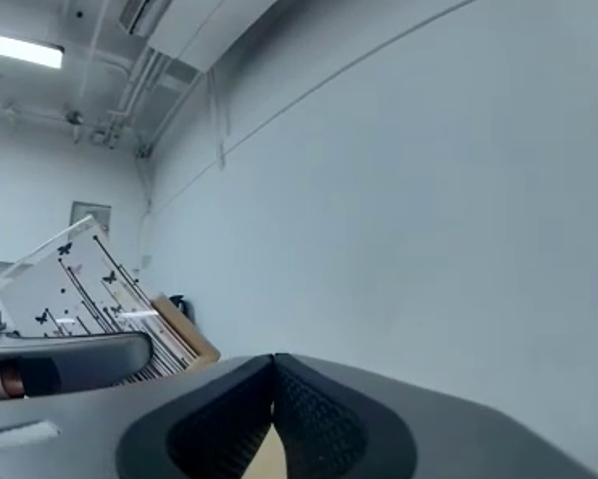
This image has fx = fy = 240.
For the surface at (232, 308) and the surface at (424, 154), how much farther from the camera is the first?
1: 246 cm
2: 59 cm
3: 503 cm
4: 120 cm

2

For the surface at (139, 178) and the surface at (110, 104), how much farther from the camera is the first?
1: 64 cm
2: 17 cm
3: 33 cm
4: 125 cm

1

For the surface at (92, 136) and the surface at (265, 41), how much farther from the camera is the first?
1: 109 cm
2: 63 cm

2

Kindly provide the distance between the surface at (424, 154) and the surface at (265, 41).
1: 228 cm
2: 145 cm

2

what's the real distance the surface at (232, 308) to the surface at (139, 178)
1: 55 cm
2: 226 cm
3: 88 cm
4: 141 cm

2

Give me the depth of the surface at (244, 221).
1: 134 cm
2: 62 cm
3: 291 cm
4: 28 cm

1

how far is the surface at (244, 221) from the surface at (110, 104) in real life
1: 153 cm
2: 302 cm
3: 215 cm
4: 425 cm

3

